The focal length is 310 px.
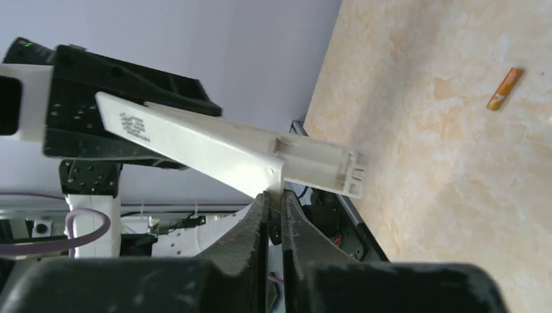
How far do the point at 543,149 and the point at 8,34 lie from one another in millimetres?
788

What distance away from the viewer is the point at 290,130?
817mm

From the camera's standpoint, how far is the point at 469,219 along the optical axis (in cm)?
33.0

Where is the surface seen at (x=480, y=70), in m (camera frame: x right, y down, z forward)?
(0.223, -0.094, 0.324)

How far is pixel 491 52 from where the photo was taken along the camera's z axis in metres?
0.313

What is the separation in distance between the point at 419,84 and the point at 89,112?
0.382 metres

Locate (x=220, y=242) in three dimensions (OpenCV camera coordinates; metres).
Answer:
(-0.016, 0.024, 0.087)

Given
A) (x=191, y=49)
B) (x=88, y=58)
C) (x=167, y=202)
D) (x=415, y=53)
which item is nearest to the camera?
(x=88, y=58)

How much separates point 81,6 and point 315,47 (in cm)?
46.2

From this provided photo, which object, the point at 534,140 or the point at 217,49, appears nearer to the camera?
the point at 534,140

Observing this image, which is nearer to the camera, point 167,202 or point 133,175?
point 133,175

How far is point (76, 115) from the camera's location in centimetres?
22.5

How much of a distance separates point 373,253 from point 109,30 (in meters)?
0.616

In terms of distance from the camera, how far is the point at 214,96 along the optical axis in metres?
0.708

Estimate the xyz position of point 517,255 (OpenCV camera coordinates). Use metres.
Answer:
(0.231, 0.095, 0.283)

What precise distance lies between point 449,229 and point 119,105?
363 mm

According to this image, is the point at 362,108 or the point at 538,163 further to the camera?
the point at 362,108

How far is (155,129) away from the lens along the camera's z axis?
0.191 metres

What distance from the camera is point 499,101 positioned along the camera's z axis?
298mm

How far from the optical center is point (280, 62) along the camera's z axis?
2.296 feet

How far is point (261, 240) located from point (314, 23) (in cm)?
66.2

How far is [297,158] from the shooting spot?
0.188 metres

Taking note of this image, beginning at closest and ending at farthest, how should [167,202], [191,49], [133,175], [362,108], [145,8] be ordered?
[362,108] → [145,8] → [191,49] → [133,175] → [167,202]
